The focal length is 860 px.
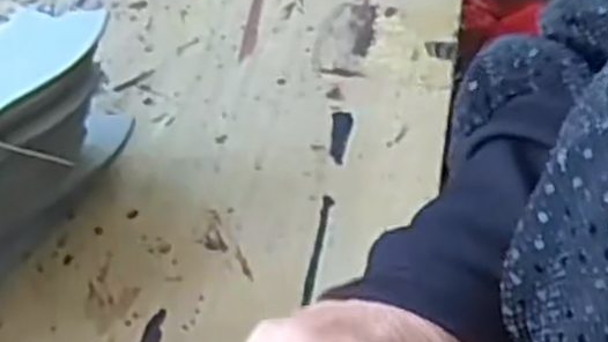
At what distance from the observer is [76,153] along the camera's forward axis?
16.86 inches

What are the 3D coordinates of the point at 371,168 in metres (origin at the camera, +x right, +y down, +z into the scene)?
(0.036, -0.002, 0.464)

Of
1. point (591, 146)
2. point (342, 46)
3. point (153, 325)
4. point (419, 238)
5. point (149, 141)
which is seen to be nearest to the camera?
point (591, 146)

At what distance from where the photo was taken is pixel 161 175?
45.6 centimetres

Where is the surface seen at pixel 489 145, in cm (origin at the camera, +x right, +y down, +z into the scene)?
(6.1, -0.9, 29.2)

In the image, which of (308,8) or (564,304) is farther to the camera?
(308,8)

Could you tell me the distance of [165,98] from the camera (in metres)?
0.496

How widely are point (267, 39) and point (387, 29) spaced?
0.244 feet

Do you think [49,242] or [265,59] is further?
[265,59]

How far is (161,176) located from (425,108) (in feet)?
0.504

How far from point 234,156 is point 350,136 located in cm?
6.5

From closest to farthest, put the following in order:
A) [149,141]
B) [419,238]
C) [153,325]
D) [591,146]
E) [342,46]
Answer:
[591,146] → [419,238] → [153,325] → [149,141] → [342,46]

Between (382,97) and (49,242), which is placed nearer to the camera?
(49,242)

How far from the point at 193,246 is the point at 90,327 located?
6.3 cm

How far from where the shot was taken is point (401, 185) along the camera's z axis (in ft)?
1.492

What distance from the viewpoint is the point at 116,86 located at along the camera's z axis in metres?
0.502

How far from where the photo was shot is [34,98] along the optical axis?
382 mm

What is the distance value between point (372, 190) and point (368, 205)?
11 millimetres

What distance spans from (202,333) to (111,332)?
4.2cm

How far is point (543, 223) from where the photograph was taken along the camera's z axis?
0.203 meters

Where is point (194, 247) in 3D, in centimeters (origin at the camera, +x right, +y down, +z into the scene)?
(-5.4, 3.8, 42.9)

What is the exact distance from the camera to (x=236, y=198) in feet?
1.469

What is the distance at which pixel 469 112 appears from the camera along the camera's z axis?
1.043ft
